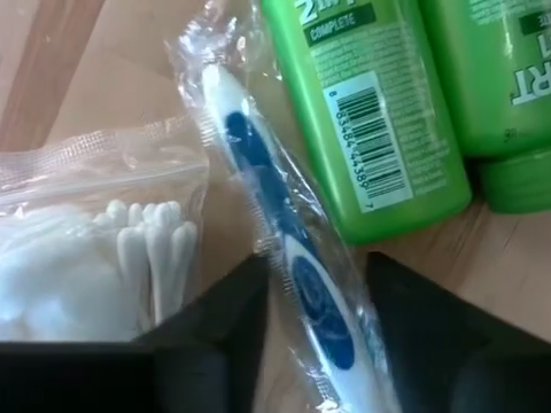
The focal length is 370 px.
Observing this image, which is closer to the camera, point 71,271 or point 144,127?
point 71,271

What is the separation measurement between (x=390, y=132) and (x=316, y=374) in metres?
0.073

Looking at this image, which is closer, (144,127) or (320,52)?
(320,52)

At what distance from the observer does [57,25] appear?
11.1 centimetres

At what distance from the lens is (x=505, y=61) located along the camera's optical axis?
9.0cm

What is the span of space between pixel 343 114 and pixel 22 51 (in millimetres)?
96

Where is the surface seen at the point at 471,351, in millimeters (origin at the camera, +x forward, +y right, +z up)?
(55, 30, -22)

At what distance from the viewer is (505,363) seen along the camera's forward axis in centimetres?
4.7

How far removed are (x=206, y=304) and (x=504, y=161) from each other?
0.084 meters

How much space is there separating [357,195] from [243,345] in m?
0.044

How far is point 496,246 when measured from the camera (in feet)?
0.400

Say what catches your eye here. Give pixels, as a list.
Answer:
- wrapped toothbrush (281, 234)

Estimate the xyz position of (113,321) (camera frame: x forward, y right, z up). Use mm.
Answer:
(90, -39, -28)

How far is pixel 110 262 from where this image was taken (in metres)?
0.092

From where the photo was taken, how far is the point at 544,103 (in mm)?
92

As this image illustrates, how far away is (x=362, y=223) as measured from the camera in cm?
9.0

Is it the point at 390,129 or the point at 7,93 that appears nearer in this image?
the point at 390,129

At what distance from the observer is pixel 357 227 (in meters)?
0.090
